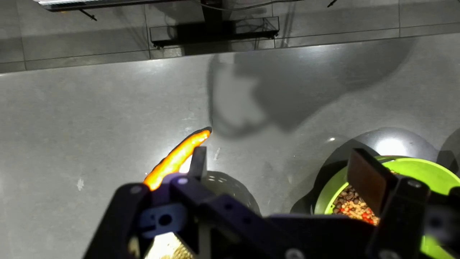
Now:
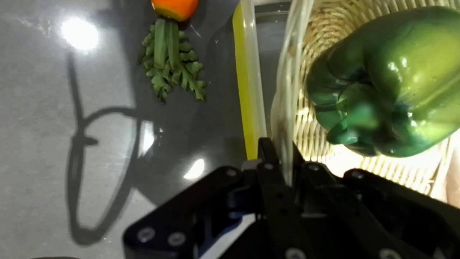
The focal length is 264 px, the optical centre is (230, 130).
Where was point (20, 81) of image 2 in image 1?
[59, 209]
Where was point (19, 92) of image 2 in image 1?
[56, 215]
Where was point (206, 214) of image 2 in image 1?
on the gripper
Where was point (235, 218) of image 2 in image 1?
on the gripper
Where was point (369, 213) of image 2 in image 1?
on the gripper
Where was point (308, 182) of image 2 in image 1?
on the gripper
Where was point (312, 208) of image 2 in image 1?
on the gripper
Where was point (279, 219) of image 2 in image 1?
on the gripper
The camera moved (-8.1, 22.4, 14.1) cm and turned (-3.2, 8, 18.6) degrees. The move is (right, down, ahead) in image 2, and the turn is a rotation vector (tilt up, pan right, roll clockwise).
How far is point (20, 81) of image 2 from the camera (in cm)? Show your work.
In image 1: (59, 209)
Lens distortion: small
Without the rotation = (59, 209) rotated by (3.2, -8, -18.6) degrees = (43, 260)
Disparity in y = 260 - 81 = 179 px
Pixels from centre = 260 - 130 = 130 px
Depth = (focal length * move down - pixels from centre * move ahead) / disparity = (264 * 22.4 - 130 * 14.1) / 179 = (5913.6 - 1833) / 179 = 4080.6 / 179 = 22.8 cm
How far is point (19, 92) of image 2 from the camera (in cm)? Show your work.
In image 1: (56, 215)
Lens distortion: small
Without the rotation = (56, 215) rotated by (3.2, -8, -18.6) degrees = (42, 268)
Disparity in y = 268 - 92 = 176 px
Pixels from centre = 268 - 130 = 138 px
Depth = (focal length * move down - pixels from centre * move ahead) / disparity = (264 * 22.4 - 138 * 14.1) / 176 = (5913.6 - 1945.8) / 176 = 3967.8 / 176 = 22.5 cm
